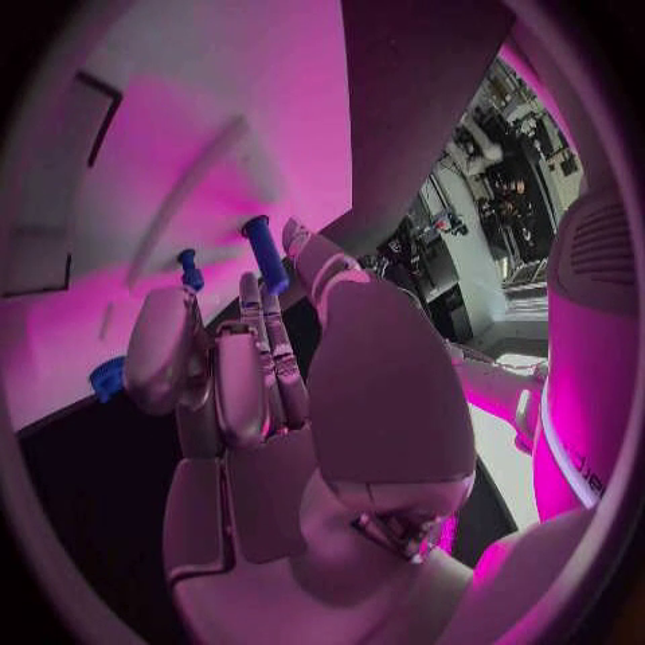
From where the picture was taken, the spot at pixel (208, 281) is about 0.146 meters away.
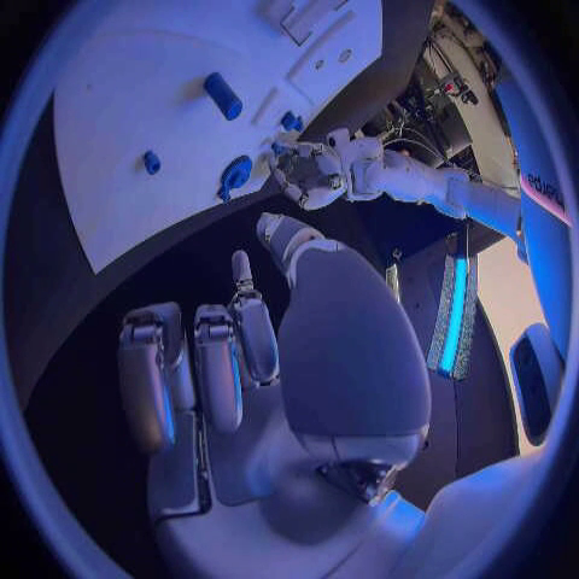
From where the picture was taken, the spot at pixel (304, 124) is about 0.263 meters away.
